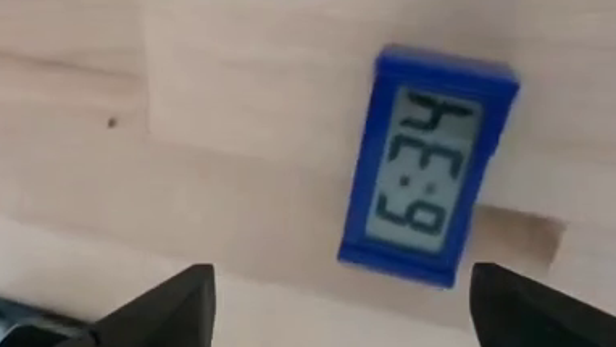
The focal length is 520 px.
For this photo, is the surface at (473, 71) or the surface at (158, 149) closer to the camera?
surface at (473, 71)

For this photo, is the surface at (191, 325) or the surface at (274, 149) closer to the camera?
surface at (191, 325)

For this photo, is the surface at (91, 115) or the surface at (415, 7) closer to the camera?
surface at (415, 7)

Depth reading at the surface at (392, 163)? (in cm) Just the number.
14.3

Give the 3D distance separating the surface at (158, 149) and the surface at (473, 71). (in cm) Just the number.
10.7

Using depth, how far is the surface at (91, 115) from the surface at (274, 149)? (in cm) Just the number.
6.9

